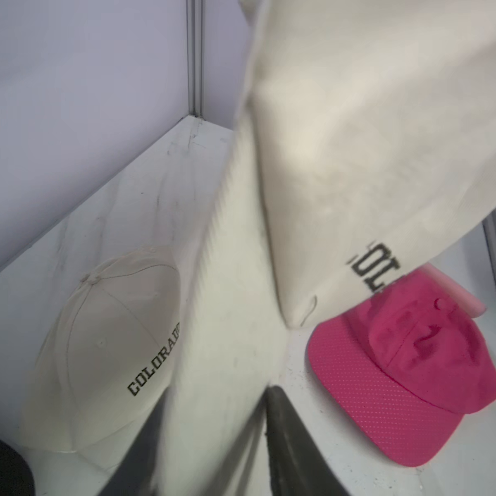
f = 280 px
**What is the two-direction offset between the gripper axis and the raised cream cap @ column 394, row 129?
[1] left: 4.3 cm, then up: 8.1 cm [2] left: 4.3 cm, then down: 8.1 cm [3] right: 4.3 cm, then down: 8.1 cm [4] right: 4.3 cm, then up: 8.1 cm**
4

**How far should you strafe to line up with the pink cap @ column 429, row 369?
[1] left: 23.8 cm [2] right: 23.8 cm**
2

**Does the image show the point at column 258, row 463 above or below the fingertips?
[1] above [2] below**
2

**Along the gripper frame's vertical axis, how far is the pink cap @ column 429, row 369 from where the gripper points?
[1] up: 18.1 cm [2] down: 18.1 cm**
2

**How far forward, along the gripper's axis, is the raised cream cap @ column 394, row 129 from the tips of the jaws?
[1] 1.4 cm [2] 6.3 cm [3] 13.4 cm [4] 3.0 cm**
1

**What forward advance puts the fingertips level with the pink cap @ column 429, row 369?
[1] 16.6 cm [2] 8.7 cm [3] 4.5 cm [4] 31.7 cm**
1

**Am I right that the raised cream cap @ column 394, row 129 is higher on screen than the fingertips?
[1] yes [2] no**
1

